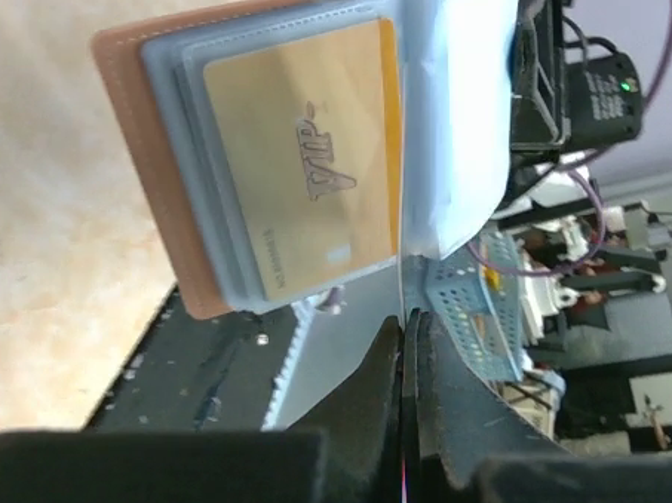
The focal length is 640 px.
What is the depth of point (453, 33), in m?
0.19
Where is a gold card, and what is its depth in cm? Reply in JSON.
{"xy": [306, 94], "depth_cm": 17.5}
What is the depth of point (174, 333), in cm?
38.5
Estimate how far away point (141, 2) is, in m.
0.42
